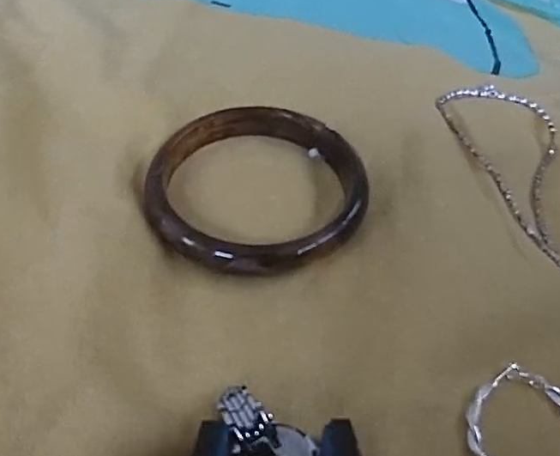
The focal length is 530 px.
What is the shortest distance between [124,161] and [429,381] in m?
0.12

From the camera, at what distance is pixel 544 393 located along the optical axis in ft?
0.45

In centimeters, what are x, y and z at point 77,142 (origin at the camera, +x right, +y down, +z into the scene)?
(-7.4, -3.3, 18.3)

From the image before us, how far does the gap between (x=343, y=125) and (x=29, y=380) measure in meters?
0.15

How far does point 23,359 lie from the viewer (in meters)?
0.12

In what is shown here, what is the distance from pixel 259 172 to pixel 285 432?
0.10m

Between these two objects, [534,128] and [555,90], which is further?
[555,90]

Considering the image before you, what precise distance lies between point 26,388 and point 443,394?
0.11 metres

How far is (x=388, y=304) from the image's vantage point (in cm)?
15.2

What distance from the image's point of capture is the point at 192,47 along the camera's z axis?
244 mm

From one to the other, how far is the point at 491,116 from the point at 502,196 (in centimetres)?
6.6

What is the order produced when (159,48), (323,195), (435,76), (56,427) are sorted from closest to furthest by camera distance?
(56,427) → (323,195) → (159,48) → (435,76)

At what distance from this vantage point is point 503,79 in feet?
0.94

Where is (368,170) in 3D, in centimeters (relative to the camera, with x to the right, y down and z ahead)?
(3.3, -2.2, 19.3)

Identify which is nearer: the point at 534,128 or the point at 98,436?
the point at 98,436

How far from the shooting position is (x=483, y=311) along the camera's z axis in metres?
0.15

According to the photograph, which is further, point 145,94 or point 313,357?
point 145,94

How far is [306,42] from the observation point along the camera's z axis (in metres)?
0.27

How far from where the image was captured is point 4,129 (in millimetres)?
182

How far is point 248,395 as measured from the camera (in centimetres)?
12.1

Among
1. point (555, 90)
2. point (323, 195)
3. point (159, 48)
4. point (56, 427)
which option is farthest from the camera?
point (555, 90)

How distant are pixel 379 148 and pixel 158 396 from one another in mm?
132

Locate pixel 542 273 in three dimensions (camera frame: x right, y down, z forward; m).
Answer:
(0.094, 0.014, 0.173)
